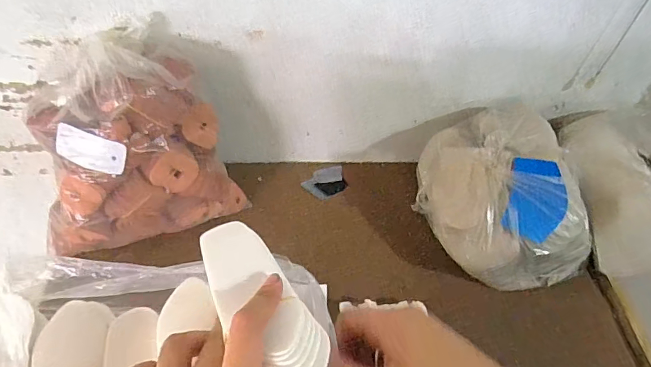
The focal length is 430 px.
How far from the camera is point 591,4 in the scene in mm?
728

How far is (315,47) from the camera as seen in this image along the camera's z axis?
0.754 m

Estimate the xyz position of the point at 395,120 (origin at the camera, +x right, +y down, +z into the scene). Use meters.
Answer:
(0.145, -0.130, 0.892)

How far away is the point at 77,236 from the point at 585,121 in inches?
36.87

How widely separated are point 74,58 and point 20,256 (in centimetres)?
65.5

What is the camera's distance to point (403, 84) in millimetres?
832

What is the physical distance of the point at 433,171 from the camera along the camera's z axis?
2.624 ft

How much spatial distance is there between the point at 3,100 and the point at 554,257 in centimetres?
100.7

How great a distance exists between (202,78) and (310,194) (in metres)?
0.335

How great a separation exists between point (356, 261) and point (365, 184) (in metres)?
0.166

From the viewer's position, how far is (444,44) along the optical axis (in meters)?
0.766

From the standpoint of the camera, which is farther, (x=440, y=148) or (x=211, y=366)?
(x=440, y=148)

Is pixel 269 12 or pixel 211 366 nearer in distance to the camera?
pixel 211 366

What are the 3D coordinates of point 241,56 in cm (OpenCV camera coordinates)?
(-14.6, -21.9, 74.5)

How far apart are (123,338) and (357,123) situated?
0.647 m

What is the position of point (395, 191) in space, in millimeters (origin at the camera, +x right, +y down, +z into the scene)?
(150, 18, 924)

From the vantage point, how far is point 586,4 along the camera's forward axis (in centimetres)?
72.8

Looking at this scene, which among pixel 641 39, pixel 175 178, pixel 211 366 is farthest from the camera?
pixel 641 39

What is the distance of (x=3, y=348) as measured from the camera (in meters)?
0.313

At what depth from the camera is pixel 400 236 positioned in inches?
35.95

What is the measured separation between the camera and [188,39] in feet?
2.291

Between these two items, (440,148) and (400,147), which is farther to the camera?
(400,147)

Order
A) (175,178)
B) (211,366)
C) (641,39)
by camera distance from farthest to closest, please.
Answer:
(641,39), (175,178), (211,366)
